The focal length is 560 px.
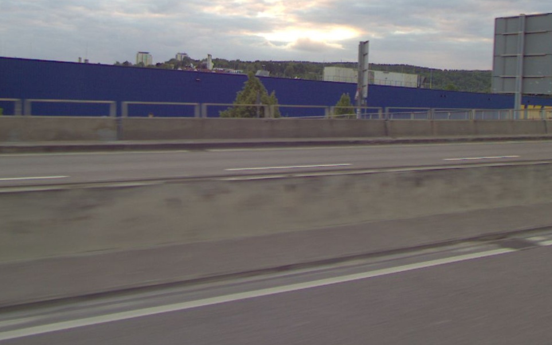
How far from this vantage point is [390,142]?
18708mm

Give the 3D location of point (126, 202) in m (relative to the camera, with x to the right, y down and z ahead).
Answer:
(-1.37, 0.26, 5.21)

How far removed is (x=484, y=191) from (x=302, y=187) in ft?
9.76

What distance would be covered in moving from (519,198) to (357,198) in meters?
2.92

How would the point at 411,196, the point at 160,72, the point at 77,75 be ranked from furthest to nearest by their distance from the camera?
the point at 160,72 > the point at 77,75 > the point at 411,196

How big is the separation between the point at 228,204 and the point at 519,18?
24.9 m

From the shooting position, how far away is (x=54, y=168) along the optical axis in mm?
10428

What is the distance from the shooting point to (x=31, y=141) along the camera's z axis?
528 inches

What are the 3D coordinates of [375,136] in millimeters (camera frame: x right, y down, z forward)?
(3372, -1178, 19187)

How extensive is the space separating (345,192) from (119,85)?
50.3m

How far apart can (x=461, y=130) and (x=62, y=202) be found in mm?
18921

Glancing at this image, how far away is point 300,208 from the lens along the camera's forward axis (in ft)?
20.4

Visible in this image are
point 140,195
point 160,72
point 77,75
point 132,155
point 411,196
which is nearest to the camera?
point 140,195

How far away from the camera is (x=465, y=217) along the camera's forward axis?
7.30 m

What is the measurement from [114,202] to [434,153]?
1205cm

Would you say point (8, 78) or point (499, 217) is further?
point (8, 78)

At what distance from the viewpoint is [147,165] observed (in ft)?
36.8

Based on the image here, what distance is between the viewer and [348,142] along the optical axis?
17.9 metres

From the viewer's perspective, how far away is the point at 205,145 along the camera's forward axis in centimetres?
1516

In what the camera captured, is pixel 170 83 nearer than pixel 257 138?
No

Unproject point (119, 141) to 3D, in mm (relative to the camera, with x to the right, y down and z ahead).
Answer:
(-4039, -787, 14487)

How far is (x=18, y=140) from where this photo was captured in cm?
1325

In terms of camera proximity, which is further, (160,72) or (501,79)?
(160,72)
